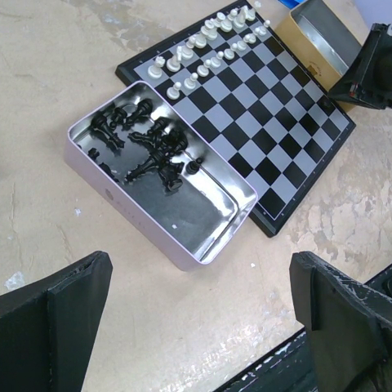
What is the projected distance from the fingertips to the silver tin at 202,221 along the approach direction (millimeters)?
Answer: 181
